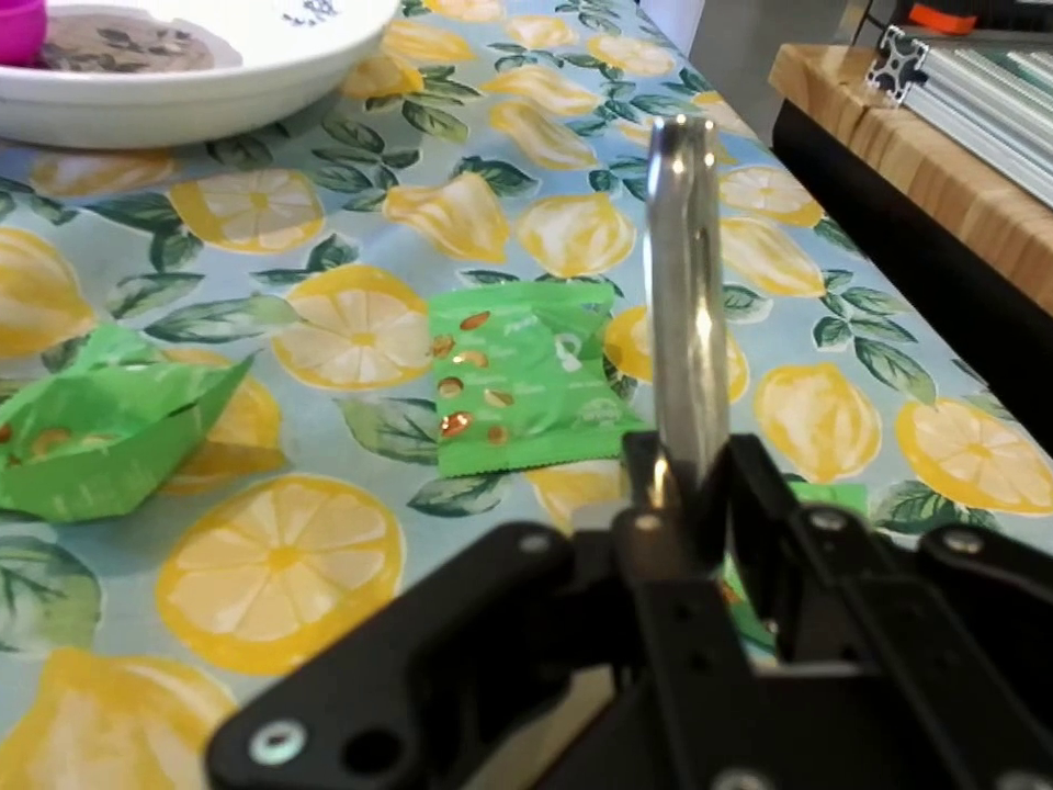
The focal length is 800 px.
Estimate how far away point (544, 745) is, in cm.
23.8
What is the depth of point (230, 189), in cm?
41.3
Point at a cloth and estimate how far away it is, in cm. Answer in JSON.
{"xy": [61, 645], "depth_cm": 24.0}
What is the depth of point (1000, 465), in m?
0.383
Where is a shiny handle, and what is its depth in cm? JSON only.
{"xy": [681, 188], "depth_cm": 16.0}
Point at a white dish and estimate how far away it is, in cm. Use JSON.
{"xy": [131, 45], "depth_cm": 49.9}
